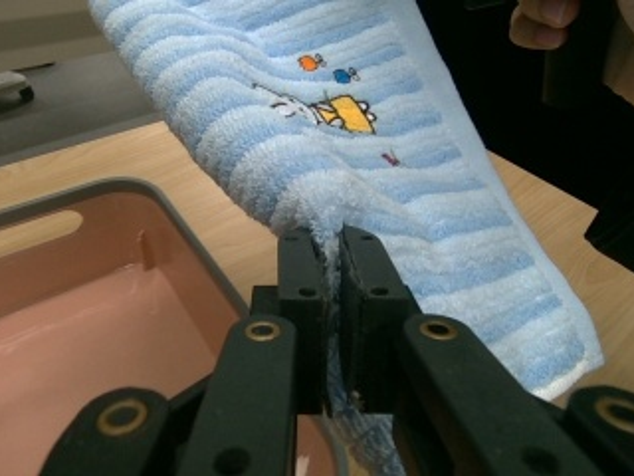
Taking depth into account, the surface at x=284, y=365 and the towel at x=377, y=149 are 123 mm apart.
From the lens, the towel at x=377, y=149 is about 169 mm away.
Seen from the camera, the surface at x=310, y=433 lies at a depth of 207 mm.
